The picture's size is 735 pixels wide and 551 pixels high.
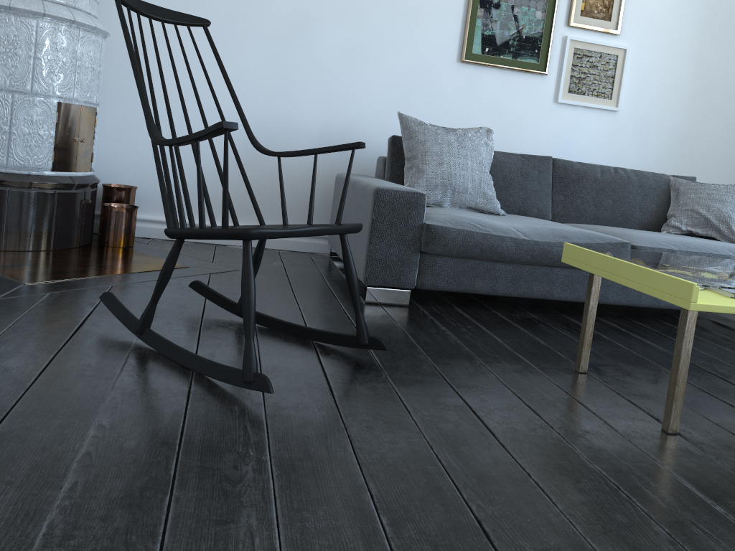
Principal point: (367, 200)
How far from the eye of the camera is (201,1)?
3.42 m

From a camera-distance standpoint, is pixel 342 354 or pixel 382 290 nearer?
pixel 342 354

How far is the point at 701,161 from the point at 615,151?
2.09ft

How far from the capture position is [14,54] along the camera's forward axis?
8.71 ft

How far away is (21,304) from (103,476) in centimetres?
111

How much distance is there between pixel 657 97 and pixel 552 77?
75 centimetres

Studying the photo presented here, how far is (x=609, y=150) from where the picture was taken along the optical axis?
401cm

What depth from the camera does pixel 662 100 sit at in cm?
405

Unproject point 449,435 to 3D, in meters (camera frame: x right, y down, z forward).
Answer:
(0.19, 0.53, 1.43)

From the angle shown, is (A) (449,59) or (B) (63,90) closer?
(B) (63,90)

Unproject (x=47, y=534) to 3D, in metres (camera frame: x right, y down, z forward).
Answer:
(-0.47, 0.49, 0.92)

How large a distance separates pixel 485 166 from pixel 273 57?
1329 millimetres

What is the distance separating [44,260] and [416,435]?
192 cm

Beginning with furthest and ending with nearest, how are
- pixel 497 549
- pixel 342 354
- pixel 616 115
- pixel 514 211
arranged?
pixel 616 115
pixel 514 211
pixel 342 354
pixel 497 549

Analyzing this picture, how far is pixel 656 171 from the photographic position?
4086 millimetres

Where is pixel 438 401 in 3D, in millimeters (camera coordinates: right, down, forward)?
(181, 516, 1620)

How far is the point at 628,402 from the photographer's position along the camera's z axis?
1795 millimetres

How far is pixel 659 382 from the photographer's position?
2.01 meters

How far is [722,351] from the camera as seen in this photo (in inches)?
99.4

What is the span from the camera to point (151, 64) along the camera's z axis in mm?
3399

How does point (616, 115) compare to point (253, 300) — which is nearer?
point (253, 300)

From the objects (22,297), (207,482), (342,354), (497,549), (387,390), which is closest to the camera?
(497,549)

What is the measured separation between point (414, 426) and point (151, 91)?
1237 millimetres
